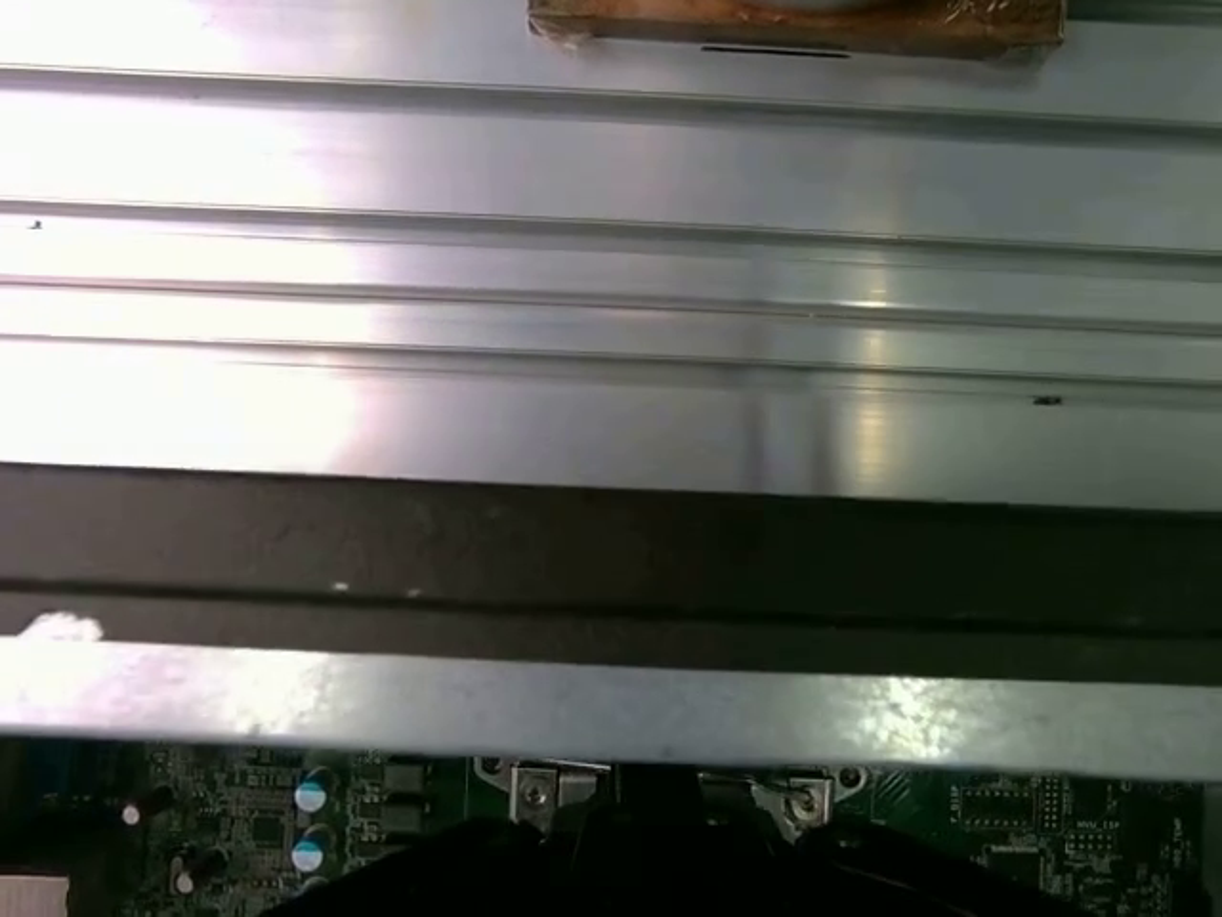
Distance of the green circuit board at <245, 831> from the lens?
196 mm
